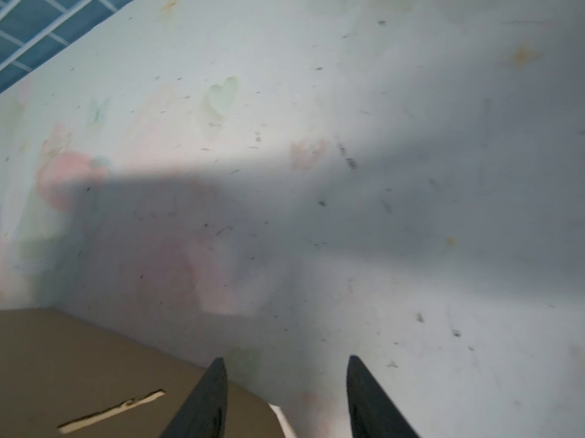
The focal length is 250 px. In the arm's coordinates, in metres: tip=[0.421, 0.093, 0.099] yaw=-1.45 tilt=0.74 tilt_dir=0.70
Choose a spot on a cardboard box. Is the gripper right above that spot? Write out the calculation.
Cardboard box: pixel (2, 373)
Where the gripper would land: (334, 323)
Offset right in the picture ≈ -0.181 m
Offset up in the picture ≈ -0.024 m
Picture right, in the arm's axes = (cos(yaw), sin(yaw)) = (cos(-1.45), sin(-1.45)) = (0.121, -0.993)
Picture up, in the arm's axes = (-sin(yaw), cos(yaw)) = (0.993, 0.121)
Move = offset right · picture right + offset up · picture up = -0.181 · (0.121, -0.993) + (-0.024) · (0.993, 0.121) = (-0.046, 0.177) m
Target = tip + move = (0.421, 0.093) + (-0.046, 0.177) = (0.375, 0.270) m
Distance to move = √((-0.046)² + 0.177²) = 0.183 m
Lined up (within 0.02 m)? 0.183 ≥ 0.02, so no
